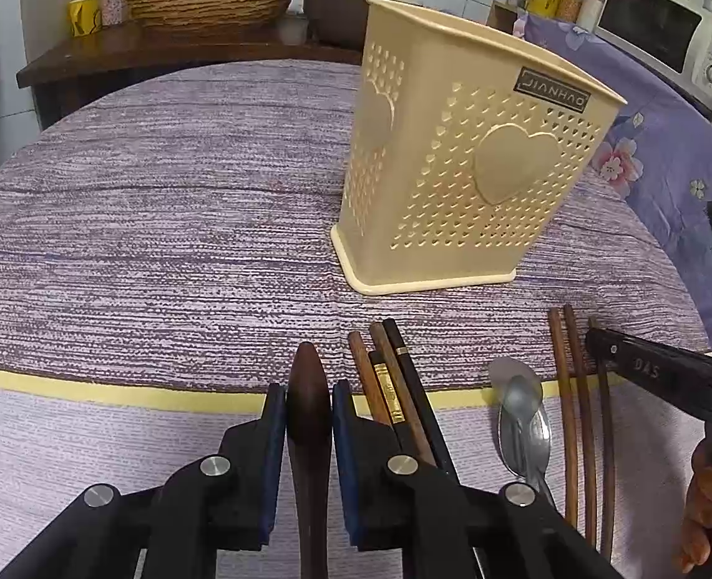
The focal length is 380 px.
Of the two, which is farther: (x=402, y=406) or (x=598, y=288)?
(x=598, y=288)

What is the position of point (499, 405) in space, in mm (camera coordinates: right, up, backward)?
(83, -65, -201)

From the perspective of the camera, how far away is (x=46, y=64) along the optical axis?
46.9 centimetres

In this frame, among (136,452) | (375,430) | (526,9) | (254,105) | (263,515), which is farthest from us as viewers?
(526,9)

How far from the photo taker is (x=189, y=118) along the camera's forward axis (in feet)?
1.097

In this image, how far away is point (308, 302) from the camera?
8.58 inches

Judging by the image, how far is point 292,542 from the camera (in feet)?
0.437

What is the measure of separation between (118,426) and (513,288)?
267 millimetres

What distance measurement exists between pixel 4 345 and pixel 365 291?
0.222m

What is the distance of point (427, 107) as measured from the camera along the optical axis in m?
0.142

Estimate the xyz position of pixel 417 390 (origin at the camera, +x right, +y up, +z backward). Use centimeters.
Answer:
(3.2, -5.1, -19.0)

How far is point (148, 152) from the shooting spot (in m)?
0.285

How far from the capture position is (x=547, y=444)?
177 mm

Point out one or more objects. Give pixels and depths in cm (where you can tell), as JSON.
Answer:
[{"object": "cream perforated utensil holder", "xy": [464, 151], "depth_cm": 16.5}, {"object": "metal spoon", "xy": [523, 426], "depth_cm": 17.7}, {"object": "microwave", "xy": [670, 32]}, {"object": "round table", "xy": [152, 220], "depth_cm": 23.4}]

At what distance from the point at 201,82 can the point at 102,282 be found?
1.121ft

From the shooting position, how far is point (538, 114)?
15.6cm

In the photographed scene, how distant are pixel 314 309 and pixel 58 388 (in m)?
0.149

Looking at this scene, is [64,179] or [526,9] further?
[526,9]
